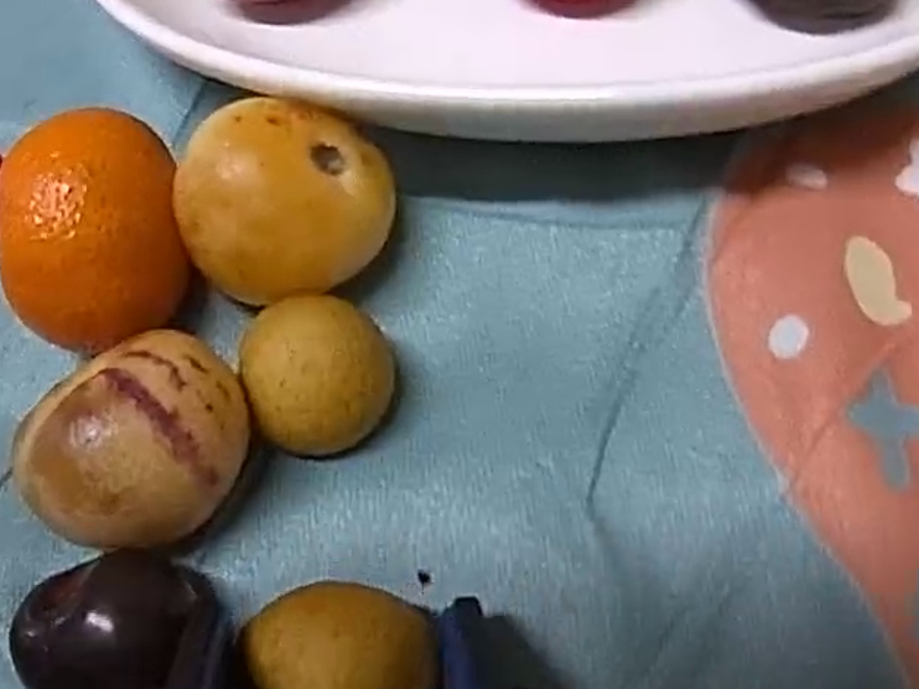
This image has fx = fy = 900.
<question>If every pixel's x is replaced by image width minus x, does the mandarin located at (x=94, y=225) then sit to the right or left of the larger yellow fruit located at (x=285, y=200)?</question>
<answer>right</answer>
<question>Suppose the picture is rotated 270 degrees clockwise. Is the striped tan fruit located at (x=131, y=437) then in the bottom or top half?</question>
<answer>bottom</answer>
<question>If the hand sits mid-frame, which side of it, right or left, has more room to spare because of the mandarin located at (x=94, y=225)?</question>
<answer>right</answer>
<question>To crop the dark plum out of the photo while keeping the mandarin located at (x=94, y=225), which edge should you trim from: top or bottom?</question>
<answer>bottom</answer>
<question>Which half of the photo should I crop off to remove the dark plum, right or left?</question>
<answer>left</answer>
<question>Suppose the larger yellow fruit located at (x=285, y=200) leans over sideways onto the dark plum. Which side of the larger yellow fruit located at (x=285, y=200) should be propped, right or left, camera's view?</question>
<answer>left</answer>
